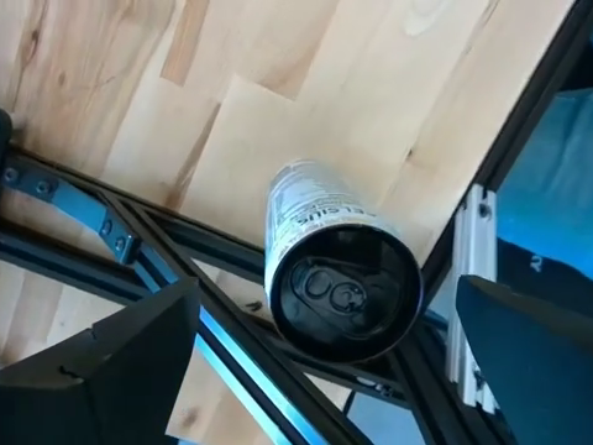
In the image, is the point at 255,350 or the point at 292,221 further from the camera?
the point at 255,350

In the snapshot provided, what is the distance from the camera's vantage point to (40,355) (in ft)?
0.211

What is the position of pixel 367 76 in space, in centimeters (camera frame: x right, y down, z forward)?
(4.8, -9.8, 26.9)

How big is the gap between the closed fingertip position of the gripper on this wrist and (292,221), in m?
0.049

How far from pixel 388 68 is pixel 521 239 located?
40.5 cm

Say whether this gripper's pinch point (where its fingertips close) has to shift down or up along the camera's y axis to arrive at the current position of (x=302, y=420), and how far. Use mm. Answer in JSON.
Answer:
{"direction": "down", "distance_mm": 57}

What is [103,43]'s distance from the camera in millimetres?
256

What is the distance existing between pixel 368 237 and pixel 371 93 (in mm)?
165

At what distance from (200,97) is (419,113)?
150 mm

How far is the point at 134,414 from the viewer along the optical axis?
2.82 inches

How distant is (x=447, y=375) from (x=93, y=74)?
293 millimetres

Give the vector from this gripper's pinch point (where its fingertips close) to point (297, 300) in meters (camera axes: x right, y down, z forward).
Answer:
(-0.010, 0.008, 0.034)

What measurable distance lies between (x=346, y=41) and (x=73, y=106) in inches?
7.33

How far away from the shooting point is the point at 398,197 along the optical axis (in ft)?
0.963

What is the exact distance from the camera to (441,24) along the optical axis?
0.263m

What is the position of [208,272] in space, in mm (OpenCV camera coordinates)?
(-64, 36, 291)

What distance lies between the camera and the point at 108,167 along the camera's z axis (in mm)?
277

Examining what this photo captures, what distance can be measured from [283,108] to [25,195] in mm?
190

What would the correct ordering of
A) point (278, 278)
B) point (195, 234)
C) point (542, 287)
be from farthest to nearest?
point (542, 287), point (195, 234), point (278, 278)

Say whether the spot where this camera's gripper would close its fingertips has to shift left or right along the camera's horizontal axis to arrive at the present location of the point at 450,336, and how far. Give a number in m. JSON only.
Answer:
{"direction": "right", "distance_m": 0.088}

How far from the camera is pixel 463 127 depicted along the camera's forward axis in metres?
0.282

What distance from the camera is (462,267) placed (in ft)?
0.885

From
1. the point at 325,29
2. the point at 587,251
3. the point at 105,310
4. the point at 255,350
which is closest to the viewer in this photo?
the point at 255,350

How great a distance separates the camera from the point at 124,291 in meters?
0.283

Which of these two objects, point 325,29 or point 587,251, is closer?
point 325,29

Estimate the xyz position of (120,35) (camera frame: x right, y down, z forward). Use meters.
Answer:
(-0.113, -0.120, 0.255)

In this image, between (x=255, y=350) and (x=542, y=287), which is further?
(x=542, y=287)
